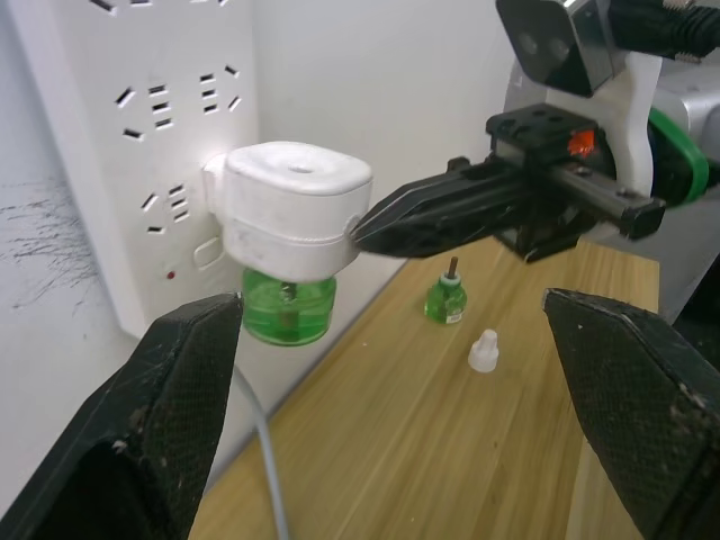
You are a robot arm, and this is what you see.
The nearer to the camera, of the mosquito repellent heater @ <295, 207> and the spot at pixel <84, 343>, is the mosquito repellent heater @ <295, 207>.
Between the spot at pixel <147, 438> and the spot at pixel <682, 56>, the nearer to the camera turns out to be the spot at pixel <147, 438>.
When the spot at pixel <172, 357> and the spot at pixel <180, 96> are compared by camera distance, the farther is the spot at pixel <180, 96>.
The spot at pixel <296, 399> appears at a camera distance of 404 millimetres.
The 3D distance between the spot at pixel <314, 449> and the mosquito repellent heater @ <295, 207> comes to 270 millimetres.
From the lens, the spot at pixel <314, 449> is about 368 millimetres away.
